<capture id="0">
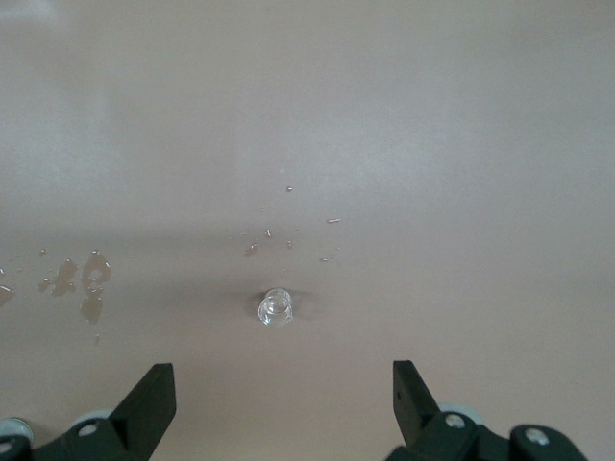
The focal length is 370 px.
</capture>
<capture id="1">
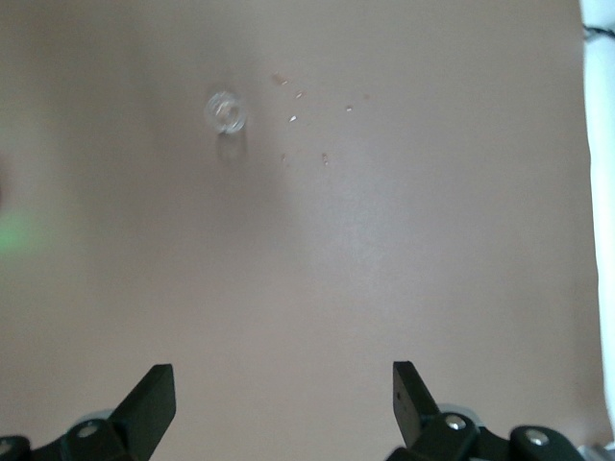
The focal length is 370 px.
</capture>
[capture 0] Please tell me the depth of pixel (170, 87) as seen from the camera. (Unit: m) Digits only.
0.584

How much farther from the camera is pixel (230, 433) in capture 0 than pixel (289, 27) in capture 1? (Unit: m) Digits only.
0.091

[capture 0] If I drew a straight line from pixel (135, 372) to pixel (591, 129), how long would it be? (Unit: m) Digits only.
0.867

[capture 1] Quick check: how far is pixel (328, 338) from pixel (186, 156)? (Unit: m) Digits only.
0.385

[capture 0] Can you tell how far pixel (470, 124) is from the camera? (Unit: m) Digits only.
0.595

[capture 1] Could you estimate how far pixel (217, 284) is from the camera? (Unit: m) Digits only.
0.627

